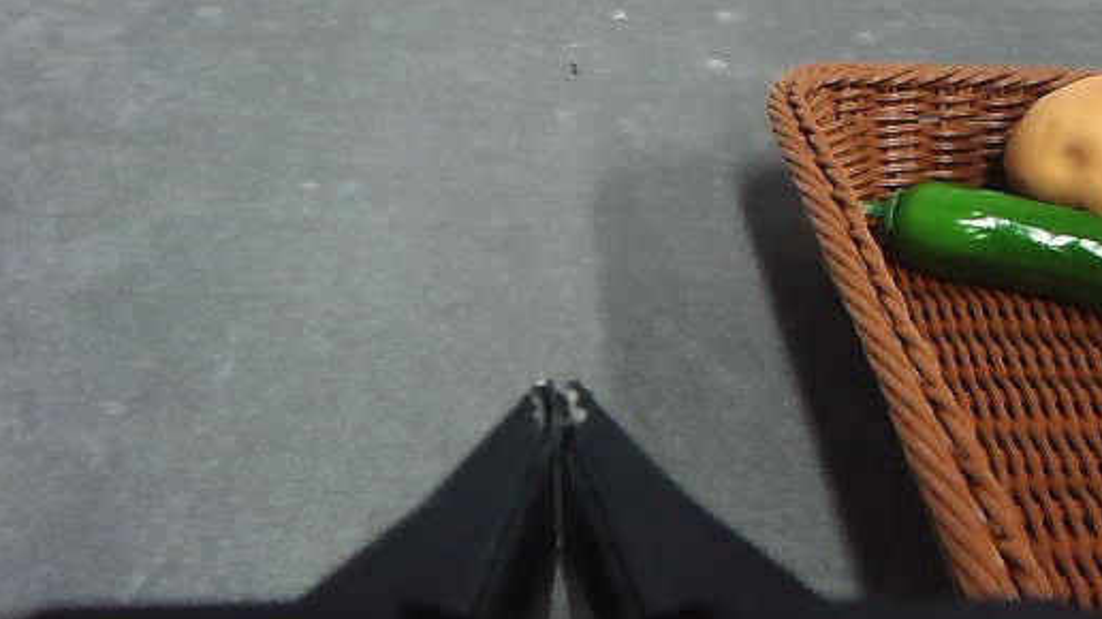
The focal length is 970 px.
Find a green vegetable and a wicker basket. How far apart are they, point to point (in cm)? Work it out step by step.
Green vegetable: at (985, 237), depth ≈ 32.5 cm
Wicker basket: at (1062, 430), depth ≈ 28.2 cm
Gap across the image ≈ 5.5 cm
Depth gap = 32.5 - 28.2 = 4.3 cm
Distance = sqrt(gap across the image^2 + depth gap^2) = sqrt(5.5^2 + 4.3^2) = 7.0 cm
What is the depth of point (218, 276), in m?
0.349
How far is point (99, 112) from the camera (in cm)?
45.2
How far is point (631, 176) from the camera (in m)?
0.421
